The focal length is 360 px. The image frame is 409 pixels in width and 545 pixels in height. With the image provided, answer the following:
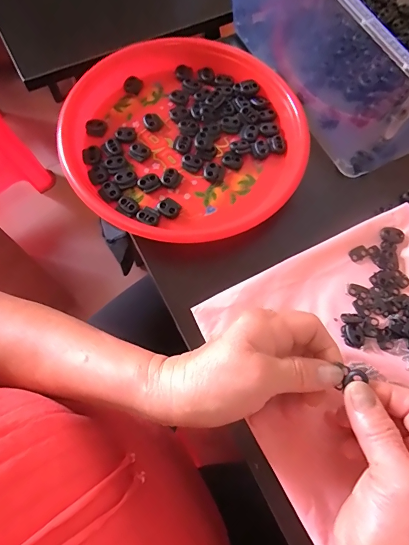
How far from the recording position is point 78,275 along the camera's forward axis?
120.8cm

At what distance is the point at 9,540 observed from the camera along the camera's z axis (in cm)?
18.0

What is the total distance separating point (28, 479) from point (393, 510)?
0.200 meters

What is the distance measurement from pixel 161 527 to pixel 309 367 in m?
0.160

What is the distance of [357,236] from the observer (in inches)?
13.92

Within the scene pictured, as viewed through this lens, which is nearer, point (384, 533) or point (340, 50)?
point (384, 533)

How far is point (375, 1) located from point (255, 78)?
0.720 feet

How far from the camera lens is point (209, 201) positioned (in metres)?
0.360

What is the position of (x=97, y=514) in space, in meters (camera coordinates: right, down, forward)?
(-0.065, 0.146, 0.220)

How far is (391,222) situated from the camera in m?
0.358

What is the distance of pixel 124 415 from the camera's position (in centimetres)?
34.2

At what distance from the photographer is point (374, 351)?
31.7 centimetres

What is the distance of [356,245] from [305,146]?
110mm

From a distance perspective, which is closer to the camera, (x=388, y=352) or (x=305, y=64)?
(x=388, y=352)

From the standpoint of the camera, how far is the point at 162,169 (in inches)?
14.69

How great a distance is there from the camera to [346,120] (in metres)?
0.412

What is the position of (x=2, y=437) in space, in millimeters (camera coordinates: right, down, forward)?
(-119, 97, 215)

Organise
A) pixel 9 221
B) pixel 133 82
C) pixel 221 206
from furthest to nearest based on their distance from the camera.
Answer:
pixel 9 221 → pixel 133 82 → pixel 221 206

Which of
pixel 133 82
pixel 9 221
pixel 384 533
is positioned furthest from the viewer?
pixel 9 221

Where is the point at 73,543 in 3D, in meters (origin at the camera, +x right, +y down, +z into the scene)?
(-0.072, 0.150, 0.201)

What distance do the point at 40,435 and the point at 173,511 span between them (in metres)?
0.139

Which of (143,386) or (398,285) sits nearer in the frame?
(143,386)

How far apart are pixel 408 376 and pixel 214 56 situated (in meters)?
0.389
